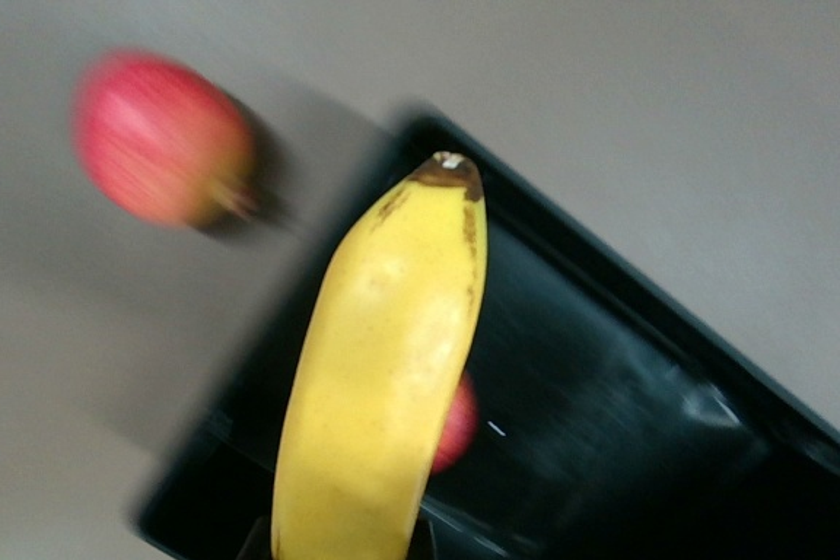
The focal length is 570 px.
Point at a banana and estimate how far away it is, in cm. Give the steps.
Location: (379, 423)
Edge pixels: (288, 407), (438, 440)
Apparent size = sqrt((438 - 288)**2 + (440 - 407)**2) = 154 px
Real size ~ 3.4 cm
Depth = focal length * real size / apparent size = 570 * 3.4 / 154 = 12.6 cm
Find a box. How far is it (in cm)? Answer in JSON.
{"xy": [636, 454], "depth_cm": 36.6}
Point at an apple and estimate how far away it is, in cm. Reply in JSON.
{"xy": [458, 423], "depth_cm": 29.0}
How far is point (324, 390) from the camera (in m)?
0.12
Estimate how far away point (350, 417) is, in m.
0.12
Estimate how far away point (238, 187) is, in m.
0.28
